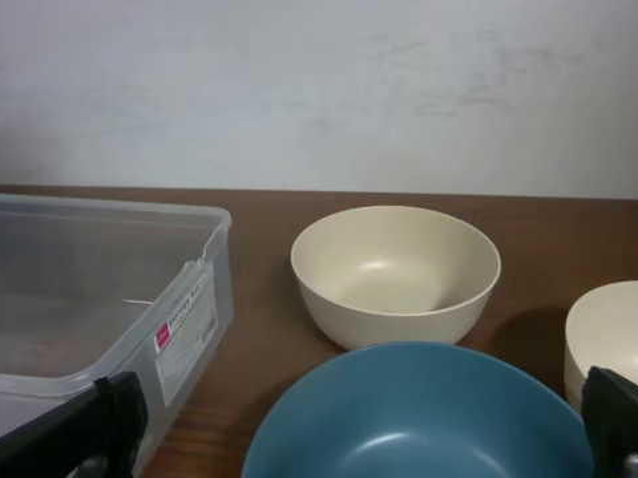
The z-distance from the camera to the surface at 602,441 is 8.3 cm.
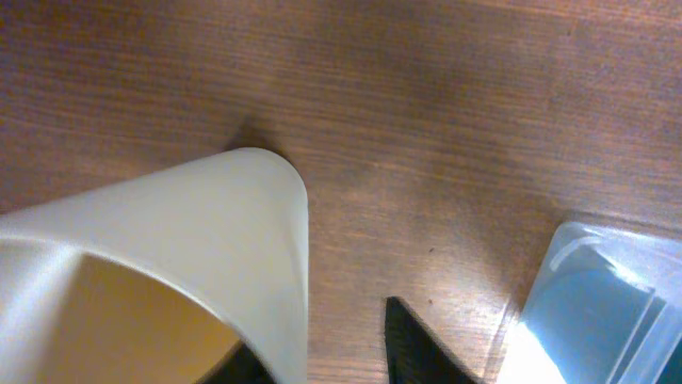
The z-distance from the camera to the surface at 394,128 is 21.2 cm.
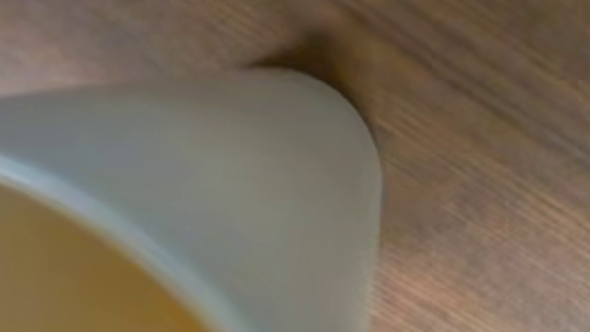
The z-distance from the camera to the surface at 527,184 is 22.6 cm.
